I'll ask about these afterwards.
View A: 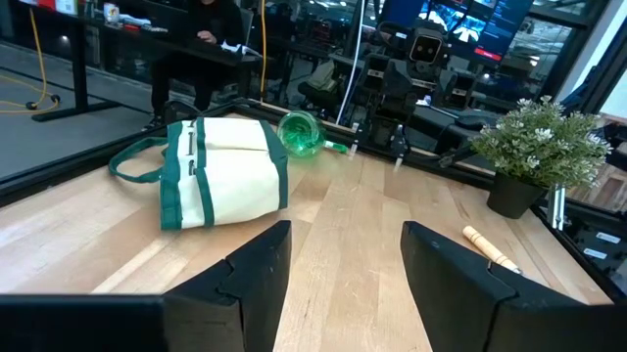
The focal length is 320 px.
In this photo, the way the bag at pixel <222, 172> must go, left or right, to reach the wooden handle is right.
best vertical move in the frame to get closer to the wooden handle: down
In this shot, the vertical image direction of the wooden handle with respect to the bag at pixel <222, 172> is down.
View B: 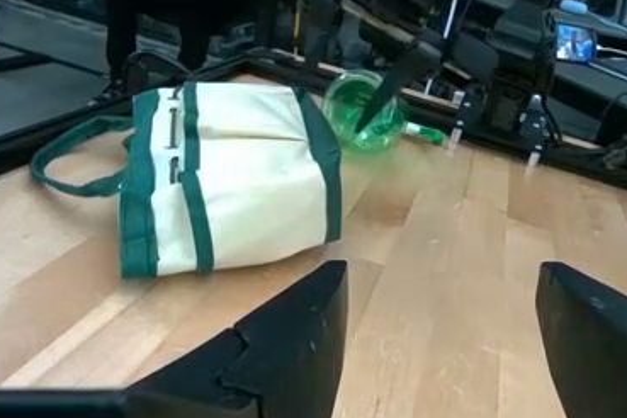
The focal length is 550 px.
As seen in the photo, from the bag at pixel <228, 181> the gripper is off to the right.
